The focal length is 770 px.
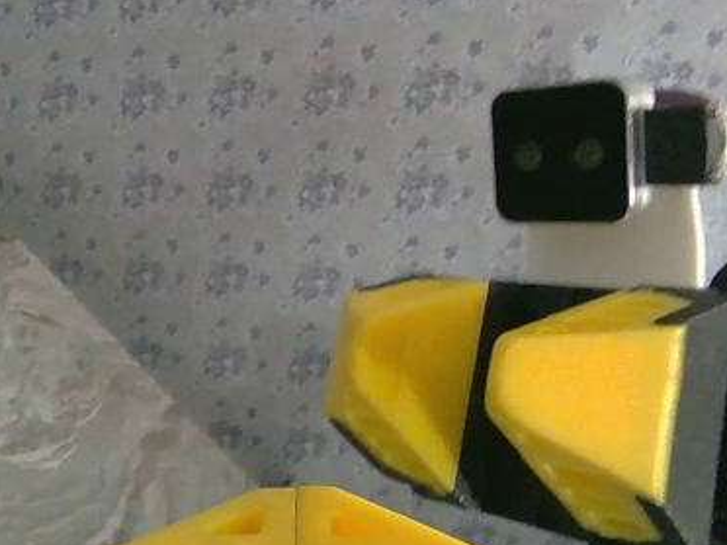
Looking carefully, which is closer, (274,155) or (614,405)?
(614,405)

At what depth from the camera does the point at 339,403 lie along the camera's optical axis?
0.608 feet

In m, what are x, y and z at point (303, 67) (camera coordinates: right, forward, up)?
(-0.052, 0.649, 0.176)

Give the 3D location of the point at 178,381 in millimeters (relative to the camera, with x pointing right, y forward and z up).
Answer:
(-189, 774, -112)

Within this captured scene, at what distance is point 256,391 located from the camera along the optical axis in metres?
0.762

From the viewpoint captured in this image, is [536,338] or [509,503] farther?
[509,503]

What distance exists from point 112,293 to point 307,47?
316mm

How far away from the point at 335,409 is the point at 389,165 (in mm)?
493

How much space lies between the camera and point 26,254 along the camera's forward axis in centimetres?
67.2

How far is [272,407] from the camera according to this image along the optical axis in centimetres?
76.5

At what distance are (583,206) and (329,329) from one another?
51.3cm

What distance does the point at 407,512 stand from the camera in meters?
0.775

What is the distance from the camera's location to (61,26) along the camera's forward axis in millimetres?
670

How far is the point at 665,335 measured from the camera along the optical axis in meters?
0.151

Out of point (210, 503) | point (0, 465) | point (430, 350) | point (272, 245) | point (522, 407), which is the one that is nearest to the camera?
point (522, 407)

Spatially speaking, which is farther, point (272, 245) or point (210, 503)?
point (272, 245)

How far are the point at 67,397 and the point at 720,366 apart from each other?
543mm

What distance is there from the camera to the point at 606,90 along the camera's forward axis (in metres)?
0.221

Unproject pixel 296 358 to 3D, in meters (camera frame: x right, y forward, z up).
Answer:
(-0.066, 0.743, -0.083)

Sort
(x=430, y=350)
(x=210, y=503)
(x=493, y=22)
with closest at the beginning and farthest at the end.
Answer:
1. (x=430, y=350)
2. (x=493, y=22)
3. (x=210, y=503)

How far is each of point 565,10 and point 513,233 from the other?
7.23 inches

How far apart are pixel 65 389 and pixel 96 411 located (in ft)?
0.105

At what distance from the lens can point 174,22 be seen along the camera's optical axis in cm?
65.4
